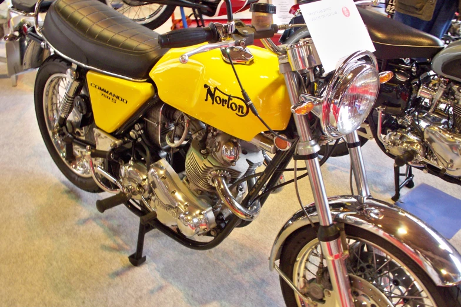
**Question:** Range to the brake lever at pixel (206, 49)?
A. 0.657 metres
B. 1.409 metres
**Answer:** B. 1.409 metres

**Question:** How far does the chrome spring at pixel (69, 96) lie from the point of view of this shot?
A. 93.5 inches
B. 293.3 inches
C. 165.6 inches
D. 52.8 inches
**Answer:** A. 93.5 inches

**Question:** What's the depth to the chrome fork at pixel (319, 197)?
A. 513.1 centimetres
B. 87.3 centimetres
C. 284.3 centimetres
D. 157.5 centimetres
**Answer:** D. 157.5 centimetres

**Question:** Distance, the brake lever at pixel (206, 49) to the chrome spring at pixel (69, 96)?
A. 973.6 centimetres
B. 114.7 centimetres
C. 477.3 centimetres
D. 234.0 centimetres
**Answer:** B. 114.7 centimetres

